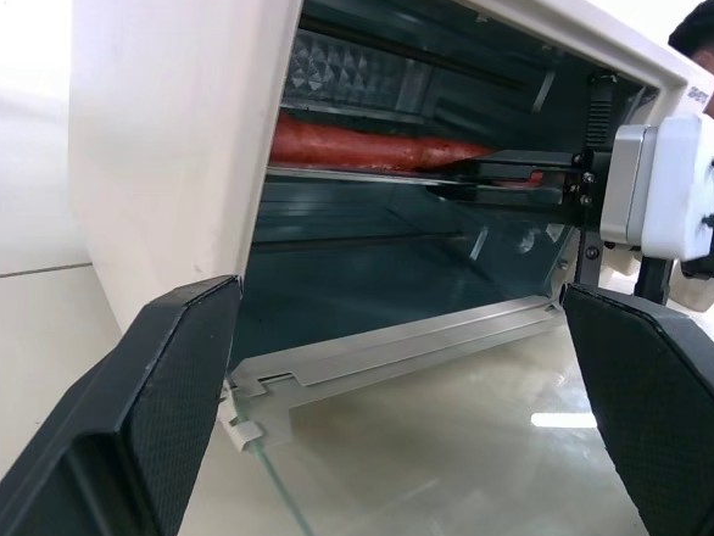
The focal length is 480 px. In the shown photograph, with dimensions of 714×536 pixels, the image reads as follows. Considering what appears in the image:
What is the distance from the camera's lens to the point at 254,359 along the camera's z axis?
19.3 centimetres

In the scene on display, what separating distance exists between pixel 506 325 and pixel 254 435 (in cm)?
14.9

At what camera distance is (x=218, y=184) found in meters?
0.134

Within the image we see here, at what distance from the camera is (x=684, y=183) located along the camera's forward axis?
15.1 cm

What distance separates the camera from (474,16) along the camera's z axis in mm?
185

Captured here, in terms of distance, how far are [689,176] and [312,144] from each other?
13.6cm

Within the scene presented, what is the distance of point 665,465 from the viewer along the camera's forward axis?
0.222 feet

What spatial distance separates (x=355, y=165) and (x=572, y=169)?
9.7cm

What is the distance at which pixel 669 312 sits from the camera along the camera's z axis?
0.077m

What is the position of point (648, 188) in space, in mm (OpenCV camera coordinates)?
(101, -28, 163)

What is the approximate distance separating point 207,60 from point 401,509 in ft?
0.612

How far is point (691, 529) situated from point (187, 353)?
0.244 feet

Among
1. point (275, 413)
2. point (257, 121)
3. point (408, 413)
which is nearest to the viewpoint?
point (257, 121)

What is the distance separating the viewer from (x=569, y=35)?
0.592 feet

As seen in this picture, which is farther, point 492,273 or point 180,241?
point 492,273

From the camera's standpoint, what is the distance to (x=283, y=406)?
181 mm

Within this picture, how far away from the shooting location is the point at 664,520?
0.068 m

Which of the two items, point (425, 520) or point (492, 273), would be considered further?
point (492, 273)

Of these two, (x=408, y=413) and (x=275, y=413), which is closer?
(x=275, y=413)

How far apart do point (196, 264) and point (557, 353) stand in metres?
0.278

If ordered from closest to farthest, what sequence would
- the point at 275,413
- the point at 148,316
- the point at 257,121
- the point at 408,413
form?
the point at 148,316, the point at 257,121, the point at 275,413, the point at 408,413

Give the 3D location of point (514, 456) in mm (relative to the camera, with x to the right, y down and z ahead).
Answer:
(82, 98, 248)

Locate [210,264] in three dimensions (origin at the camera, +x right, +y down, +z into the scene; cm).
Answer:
(-4.2, -0.1, 13.8)
